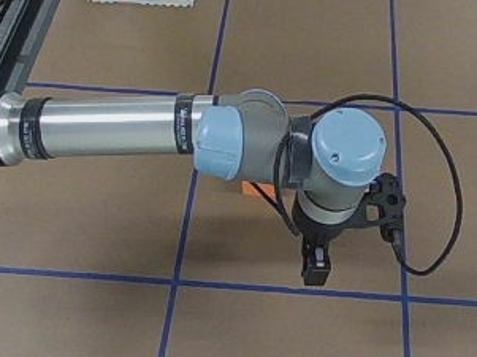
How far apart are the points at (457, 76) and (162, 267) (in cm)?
73.7
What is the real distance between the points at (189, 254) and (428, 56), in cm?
68.0
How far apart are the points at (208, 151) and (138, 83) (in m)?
0.738
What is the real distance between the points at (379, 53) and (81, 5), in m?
0.716
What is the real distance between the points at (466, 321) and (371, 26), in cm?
68.6
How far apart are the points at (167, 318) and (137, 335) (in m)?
0.055
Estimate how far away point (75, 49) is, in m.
1.322
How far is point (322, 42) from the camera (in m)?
1.345
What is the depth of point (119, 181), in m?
1.130
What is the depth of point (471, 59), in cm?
131.5
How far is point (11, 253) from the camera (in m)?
1.050
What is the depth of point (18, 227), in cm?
107.9
